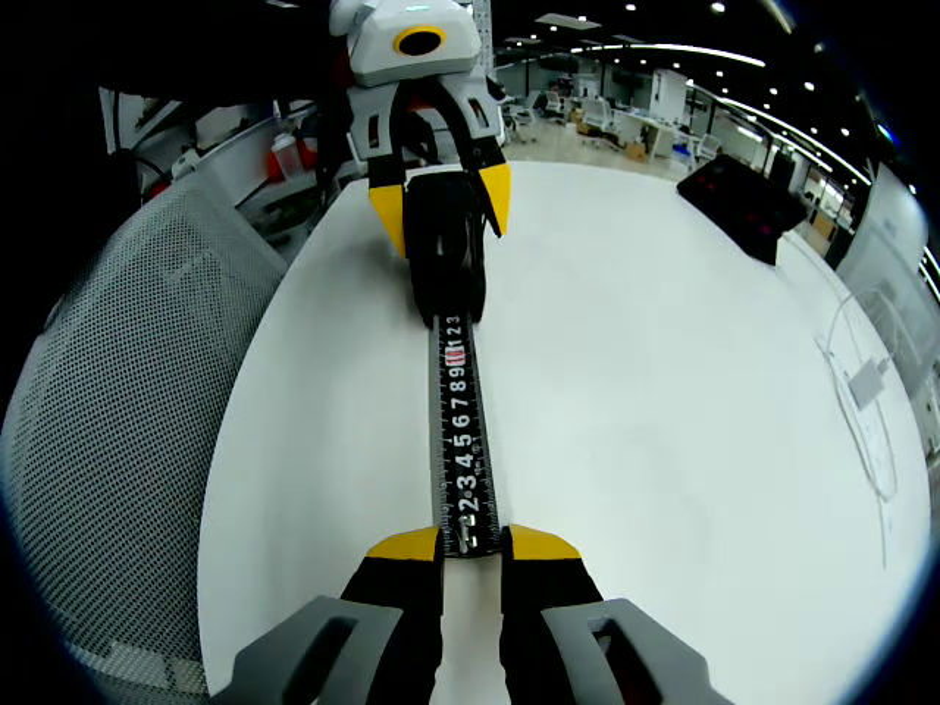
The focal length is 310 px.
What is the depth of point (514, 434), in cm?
15.2
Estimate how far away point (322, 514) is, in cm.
12.9
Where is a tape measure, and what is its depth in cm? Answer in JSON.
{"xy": [467, 517], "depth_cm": 11.7}
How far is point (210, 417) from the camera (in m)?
0.179
